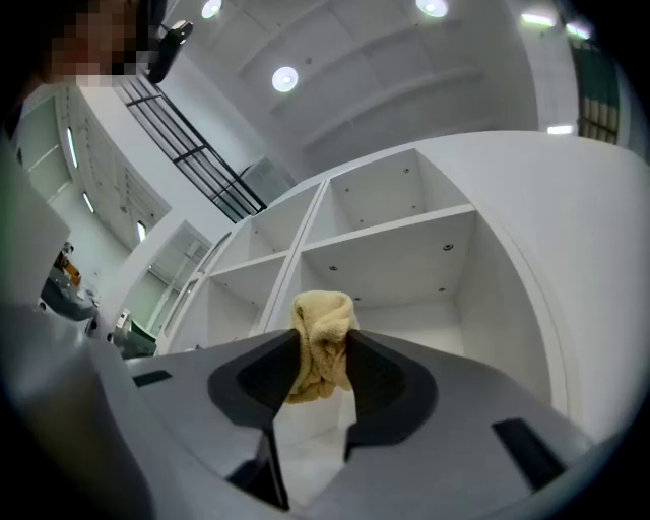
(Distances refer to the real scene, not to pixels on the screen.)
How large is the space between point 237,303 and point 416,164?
2.460 feet

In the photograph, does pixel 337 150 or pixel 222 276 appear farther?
pixel 337 150

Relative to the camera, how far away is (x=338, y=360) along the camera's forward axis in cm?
9.2

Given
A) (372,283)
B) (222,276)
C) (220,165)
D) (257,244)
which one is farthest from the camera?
(220,165)

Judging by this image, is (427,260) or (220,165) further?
(220,165)

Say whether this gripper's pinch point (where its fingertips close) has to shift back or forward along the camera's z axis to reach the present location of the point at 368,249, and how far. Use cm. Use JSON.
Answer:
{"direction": "forward", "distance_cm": 11.2}

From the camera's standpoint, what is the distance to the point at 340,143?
9.408 ft

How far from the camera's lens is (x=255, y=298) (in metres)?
0.50

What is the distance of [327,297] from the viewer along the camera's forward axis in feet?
0.36

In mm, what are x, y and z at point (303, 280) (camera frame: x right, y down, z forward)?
(-37, 39, 242)

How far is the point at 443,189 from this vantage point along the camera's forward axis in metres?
0.23

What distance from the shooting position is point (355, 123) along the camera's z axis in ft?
8.28

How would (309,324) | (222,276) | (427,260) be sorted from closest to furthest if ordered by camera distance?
(309,324) → (427,260) → (222,276)

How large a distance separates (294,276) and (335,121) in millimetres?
3371

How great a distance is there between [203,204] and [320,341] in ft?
8.03

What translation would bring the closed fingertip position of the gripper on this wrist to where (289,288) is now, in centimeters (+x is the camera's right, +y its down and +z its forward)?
(-4.5, -0.7, 10.7)

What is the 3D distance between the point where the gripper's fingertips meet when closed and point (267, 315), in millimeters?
116

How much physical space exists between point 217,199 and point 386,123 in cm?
362.1

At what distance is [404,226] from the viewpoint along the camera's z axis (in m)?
0.18

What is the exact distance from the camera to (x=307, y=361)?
9.4 centimetres

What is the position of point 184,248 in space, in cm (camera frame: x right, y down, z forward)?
(-246.1, -14.4, 209.4)

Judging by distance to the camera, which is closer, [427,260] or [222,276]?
[427,260]

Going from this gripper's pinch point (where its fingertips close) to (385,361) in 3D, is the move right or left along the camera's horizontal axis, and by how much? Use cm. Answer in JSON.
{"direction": "right", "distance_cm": 3.3}

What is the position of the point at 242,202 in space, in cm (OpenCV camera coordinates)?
(-159.8, -103.1, 261.8)

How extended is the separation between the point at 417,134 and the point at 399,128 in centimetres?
43.8

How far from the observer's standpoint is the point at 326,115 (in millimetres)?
2270

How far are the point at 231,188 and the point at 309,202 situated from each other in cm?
288.8
